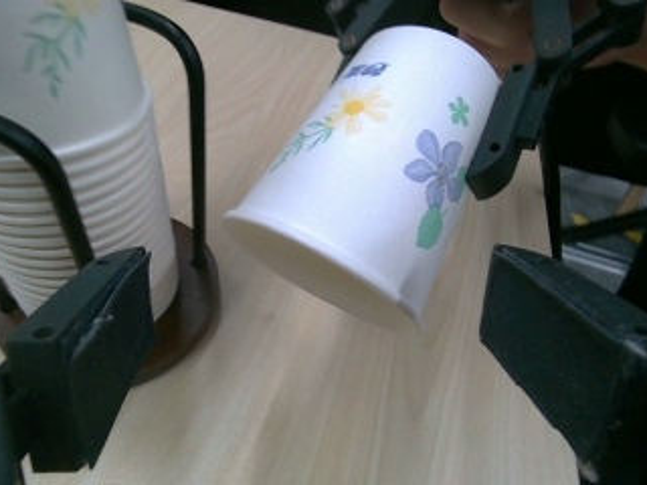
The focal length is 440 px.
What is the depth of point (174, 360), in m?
0.196
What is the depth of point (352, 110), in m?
0.123
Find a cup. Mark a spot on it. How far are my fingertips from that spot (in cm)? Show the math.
Where the fingertips would meet: pixel (315, 267), depth ≈ 11.2 cm
Cup: pixel (344, 219), depth ≈ 10.8 cm
Forward = object depth - fingertip depth = 10.8 - 11.2 = -0.4 cm
Right of the fingertips ≈ 0.7 cm
Down from the fingertips ≈ -1.2 cm
Distance = √(forward² + right² + down²) = √((-0.4)² + 0.7² + (-1.2)²) = 1.4 cm
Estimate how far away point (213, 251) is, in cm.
25.3
